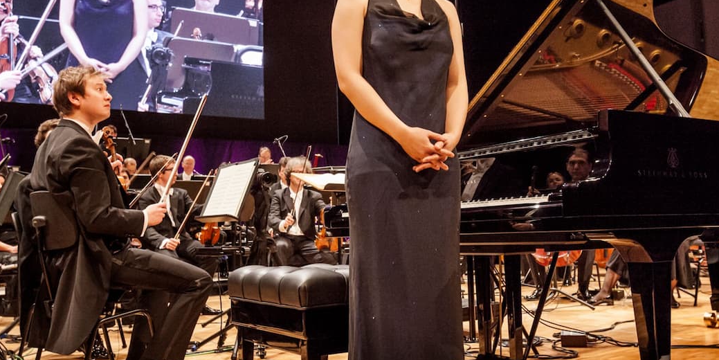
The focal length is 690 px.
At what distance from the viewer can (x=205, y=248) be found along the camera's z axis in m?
5.46

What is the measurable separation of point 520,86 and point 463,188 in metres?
0.56

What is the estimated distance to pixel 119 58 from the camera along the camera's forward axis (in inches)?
350

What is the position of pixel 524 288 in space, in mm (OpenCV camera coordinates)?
(1994, 1301, 8196)

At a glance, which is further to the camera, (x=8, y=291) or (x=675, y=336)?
(x=8, y=291)

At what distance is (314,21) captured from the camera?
1049 cm

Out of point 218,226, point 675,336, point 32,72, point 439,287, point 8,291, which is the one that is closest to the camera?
point 439,287

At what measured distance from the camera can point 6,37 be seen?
8.19 meters

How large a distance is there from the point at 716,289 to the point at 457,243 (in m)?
3.72

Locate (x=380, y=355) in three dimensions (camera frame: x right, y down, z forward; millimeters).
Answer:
(59, 469, 1845)

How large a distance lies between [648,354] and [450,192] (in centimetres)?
111

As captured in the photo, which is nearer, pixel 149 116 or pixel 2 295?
pixel 2 295

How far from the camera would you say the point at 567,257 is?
6.28 meters

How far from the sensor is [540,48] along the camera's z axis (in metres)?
3.04

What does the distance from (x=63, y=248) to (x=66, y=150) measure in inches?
18.2

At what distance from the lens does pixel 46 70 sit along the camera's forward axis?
8410mm

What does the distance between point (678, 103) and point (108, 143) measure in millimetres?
3143

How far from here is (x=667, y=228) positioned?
2.40 meters

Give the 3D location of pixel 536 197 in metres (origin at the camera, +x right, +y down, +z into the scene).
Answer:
(0.69, 0.07, 2.65)

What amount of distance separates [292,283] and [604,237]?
3.62 ft

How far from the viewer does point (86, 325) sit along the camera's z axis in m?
3.09

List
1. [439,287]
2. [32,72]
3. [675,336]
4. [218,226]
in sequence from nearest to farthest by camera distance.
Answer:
[439,287] → [675,336] → [218,226] → [32,72]

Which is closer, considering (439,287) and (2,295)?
(439,287)
